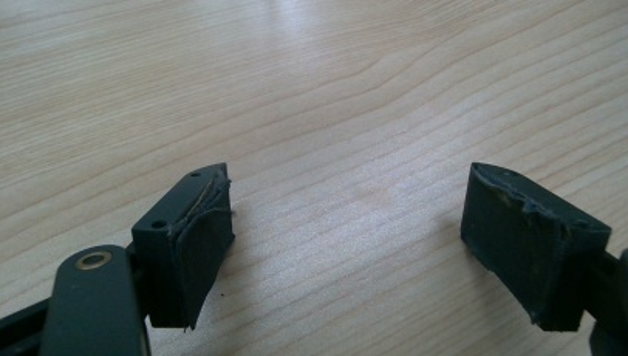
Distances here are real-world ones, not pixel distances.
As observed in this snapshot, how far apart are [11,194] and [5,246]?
0.76 inches

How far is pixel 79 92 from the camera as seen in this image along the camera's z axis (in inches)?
5.36

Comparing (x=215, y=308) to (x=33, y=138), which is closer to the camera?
(x=215, y=308)

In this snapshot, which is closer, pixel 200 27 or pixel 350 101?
pixel 350 101

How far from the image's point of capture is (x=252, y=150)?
0.401 ft

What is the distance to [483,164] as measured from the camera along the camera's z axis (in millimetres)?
85

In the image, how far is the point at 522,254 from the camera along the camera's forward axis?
6.8 cm

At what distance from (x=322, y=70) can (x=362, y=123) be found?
1.22 inches

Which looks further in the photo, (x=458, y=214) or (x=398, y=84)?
(x=398, y=84)

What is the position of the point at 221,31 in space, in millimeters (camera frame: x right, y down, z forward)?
(-42, -66, 152)

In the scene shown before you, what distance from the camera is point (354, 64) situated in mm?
142

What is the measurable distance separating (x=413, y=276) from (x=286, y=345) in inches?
1.66

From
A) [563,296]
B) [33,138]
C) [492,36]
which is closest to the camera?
[563,296]

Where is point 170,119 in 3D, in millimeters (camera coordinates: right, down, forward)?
(-55, -22, 129)

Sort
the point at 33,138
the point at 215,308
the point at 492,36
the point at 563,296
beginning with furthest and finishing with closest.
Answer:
the point at 492,36 → the point at 33,138 → the point at 215,308 → the point at 563,296

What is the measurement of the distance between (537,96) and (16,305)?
0.193 metres

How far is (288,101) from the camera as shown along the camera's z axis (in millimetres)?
133

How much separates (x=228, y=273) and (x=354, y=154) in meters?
0.059

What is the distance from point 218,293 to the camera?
0.327 feet

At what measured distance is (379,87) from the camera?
13.6cm

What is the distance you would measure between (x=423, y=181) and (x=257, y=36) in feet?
0.317

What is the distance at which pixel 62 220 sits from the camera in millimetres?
111

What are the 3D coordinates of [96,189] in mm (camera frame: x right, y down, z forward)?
(-75, 4, 116)
